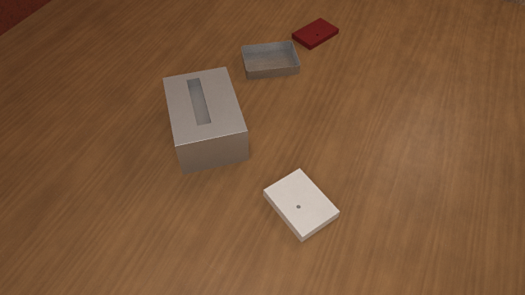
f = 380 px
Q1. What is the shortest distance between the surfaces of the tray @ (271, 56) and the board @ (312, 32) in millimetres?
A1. About 26 mm.

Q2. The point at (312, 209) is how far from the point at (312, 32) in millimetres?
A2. About 406 mm.

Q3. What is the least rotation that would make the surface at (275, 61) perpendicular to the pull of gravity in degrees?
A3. About 0 deg.

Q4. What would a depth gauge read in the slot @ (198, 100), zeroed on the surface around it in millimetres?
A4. About 17 mm.

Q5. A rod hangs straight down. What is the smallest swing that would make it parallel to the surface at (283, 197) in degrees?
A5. About 90 deg.

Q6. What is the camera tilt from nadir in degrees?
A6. About 38 deg.

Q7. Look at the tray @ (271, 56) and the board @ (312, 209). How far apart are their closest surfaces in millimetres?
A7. About 218 mm.

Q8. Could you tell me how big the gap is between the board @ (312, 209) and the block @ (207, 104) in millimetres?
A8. About 65 mm.

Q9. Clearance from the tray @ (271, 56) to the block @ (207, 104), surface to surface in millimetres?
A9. About 56 mm.

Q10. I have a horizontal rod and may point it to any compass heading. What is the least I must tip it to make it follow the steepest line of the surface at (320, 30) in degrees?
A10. About 0 deg.

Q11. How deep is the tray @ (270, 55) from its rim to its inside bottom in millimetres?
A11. About 18 mm.

